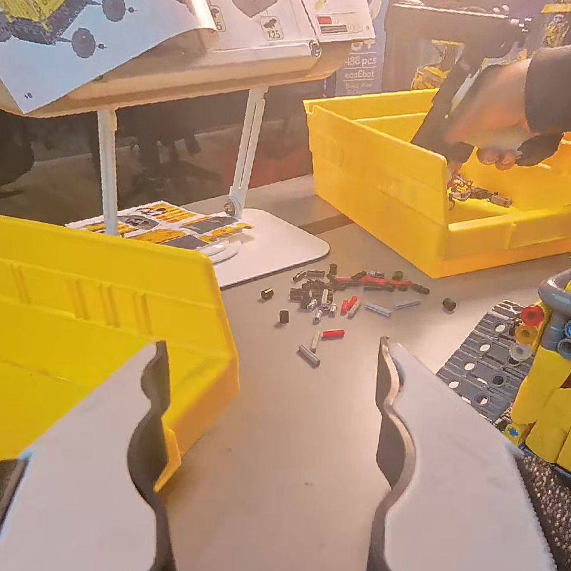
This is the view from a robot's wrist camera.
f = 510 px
The spot at (432, 512): less than 3.2 cm from camera? Write 1 for yes and 0 for no.
0
The spot at (288, 558): less than 40 cm from camera? Write 1 for yes and 0 for no.
1
The spot at (529, 481): less than 5 cm from camera? Write 1 for yes and 0 for no.
0
The spot at (429, 128): less than 30 cm from camera? Write 1 for yes and 0 for no.
0
The spot at (456, 318): less than 30 cm from camera? Write 1 for yes and 0 for no.
0
